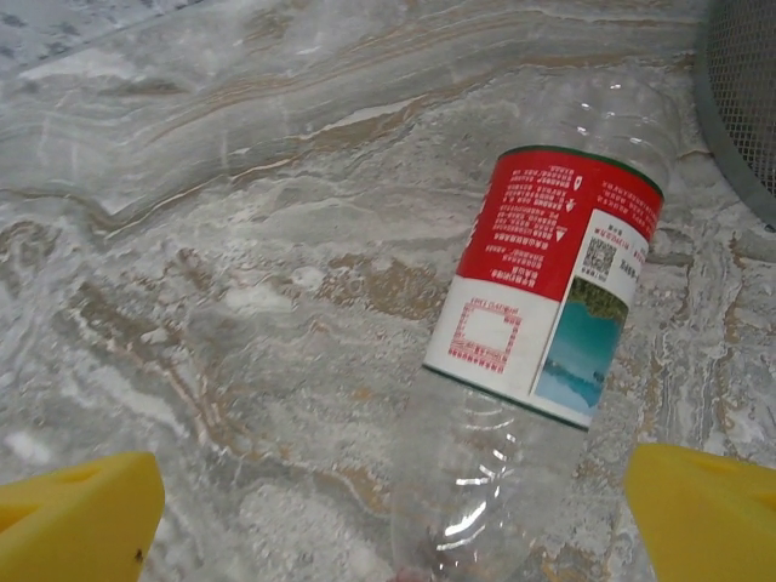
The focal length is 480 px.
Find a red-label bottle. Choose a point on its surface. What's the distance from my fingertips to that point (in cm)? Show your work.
Where the fingertips would meet: at (395, 470), depth ≈ 9.3 cm
Red-label bottle: at (546, 279), depth ≈ 15.8 cm
Ahead = object depth - fingertip depth = 15.8 - 9.3 = 6.5 cm
Right of the fingertips ≈ 5.1 cm
Down from the fingertips ≈ -3.9 cm
Total distance = √(ahead² + right² + down²) = √(6.5² + 5.1² + (-3.9)²) = 9.1 cm
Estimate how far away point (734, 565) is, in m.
0.067
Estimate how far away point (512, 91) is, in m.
0.240
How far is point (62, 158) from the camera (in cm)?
30.0
